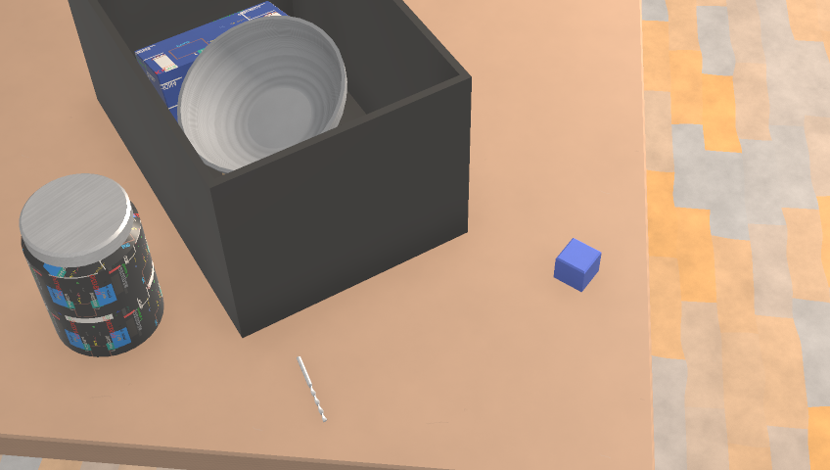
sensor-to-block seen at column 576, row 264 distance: 36.8 inches.
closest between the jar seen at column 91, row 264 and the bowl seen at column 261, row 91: The jar.
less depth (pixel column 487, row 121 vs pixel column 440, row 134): Pixel column 440, row 134.
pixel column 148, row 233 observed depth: 39.1 inches.
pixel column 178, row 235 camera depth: 39.0 inches.
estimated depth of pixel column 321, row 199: 34.0 inches.
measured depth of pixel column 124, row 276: 33.8 inches.
